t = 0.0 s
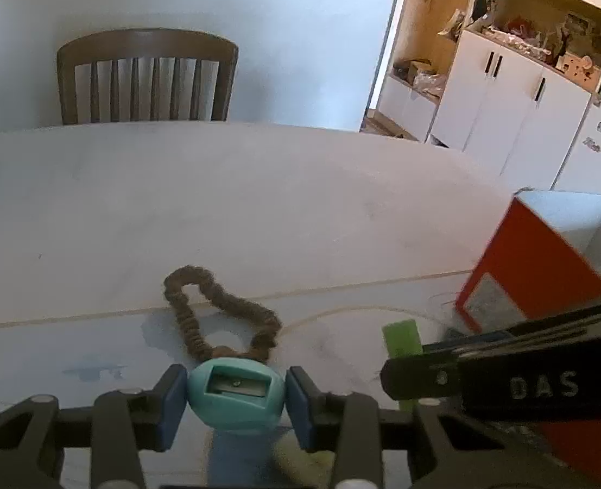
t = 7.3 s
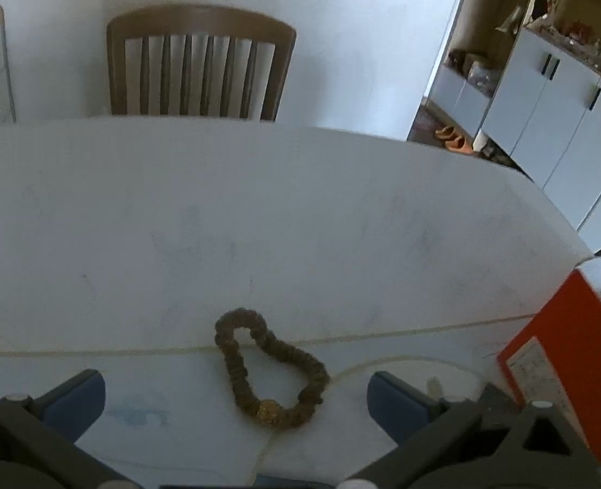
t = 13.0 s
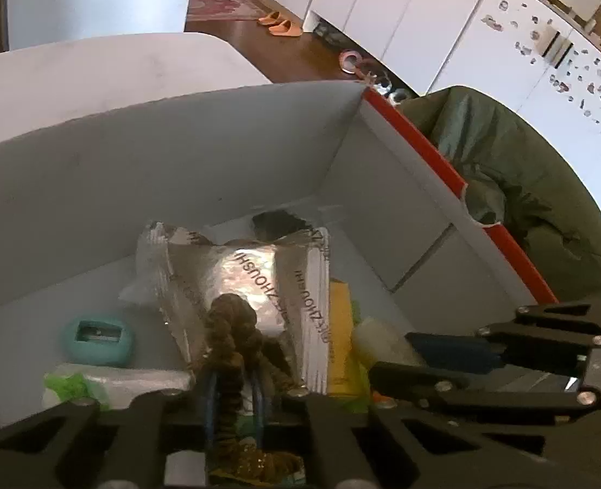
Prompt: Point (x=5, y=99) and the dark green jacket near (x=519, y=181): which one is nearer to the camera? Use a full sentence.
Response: The nearer to the camera, of point (x=5, y=99) and the dark green jacket near (x=519, y=181), is point (x=5, y=99).

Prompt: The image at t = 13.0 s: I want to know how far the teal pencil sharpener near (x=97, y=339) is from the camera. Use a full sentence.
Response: From the lens, the teal pencil sharpener near (x=97, y=339) is about 7.4 in away.

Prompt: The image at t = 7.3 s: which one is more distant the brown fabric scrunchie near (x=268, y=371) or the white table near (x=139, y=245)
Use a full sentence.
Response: Comparing how far the brown fabric scrunchie near (x=268, y=371) and the white table near (x=139, y=245) are from the camera, the farther is the white table.

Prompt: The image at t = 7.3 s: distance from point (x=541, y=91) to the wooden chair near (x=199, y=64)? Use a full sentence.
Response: The Euclidean distance from point (x=541, y=91) to the wooden chair near (x=199, y=64) measures 79.8 in.

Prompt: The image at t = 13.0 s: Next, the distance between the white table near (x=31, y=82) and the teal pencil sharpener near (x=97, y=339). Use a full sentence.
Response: The distance separating the white table near (x=31, y=82) and the teal pencil sharpener near (x=97, y=339) is roughly 11.4 in.

